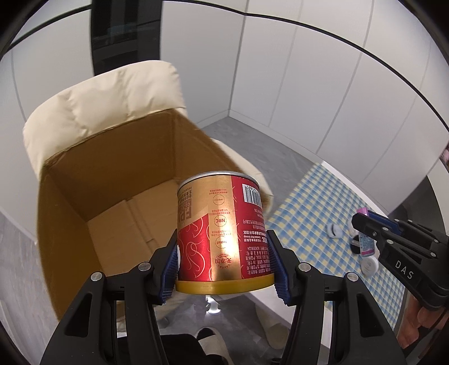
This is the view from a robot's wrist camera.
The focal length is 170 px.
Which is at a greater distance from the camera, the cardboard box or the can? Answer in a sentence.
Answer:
That's the cardboard box.
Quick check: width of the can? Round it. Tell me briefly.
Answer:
Maybe 5 cm.
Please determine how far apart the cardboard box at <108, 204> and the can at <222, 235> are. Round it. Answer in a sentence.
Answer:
They're about 40 cm apart.
